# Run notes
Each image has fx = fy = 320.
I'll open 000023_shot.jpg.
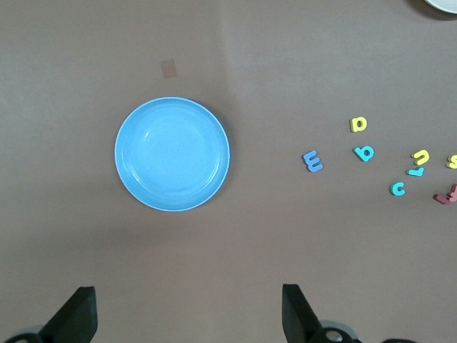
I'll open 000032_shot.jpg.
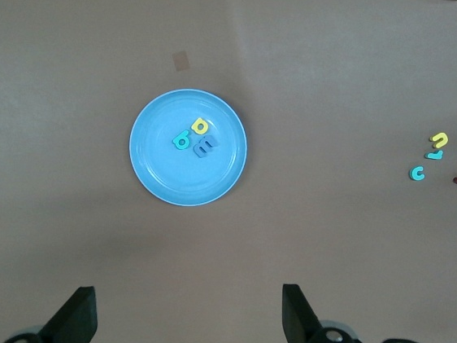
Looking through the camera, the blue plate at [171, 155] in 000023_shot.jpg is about 0.561 metres away.
